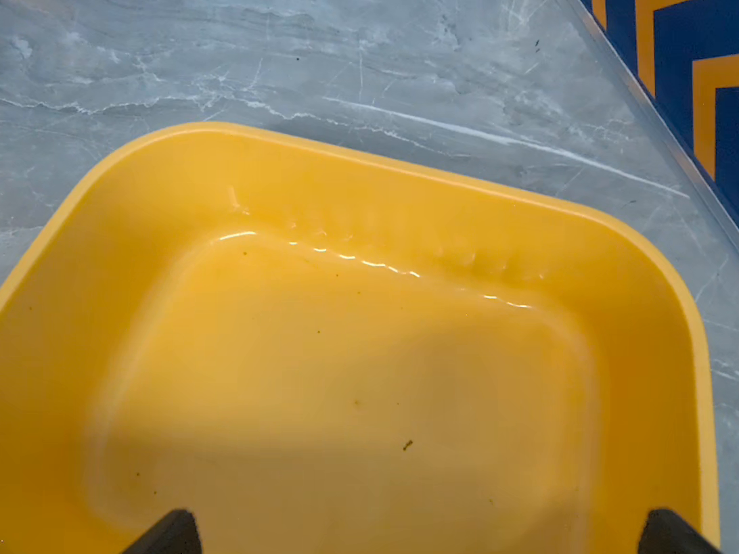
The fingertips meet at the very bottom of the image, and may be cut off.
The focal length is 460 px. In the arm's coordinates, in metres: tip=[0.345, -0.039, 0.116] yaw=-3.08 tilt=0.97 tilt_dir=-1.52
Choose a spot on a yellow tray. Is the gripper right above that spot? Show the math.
Yellow tray: at (372, 357)
Where the gripper would land: (409, 535)
Gap right in the image ~ -0.018 m
Gap up in the image ~ 0.070 m
Image right, in the arm's axes = (cos(yaw), sin(yaw)) = (cos(-3.08), sin(-3.08)) = (-0.998, -0.062)
Image up, in the arm's axes = (-sin(yaw), cos(yaw)) = (0.062, -0.998)
Move = gap right * image right + gap up * image up = -0.018 * (-0.998, -0.062) + 0.070 * (0.062, -0.998) = (0.022, -0.069) m
New position = tip + move = (0.345, -0.039) + (0.022, -0.069) = (0.367, -0.108) m
Distance to move = sqrt(0.022**2 + (-0.069)**2) = 0.072 m
Lined up (within 0.02 m)? 0.072 >= 0.02, so no
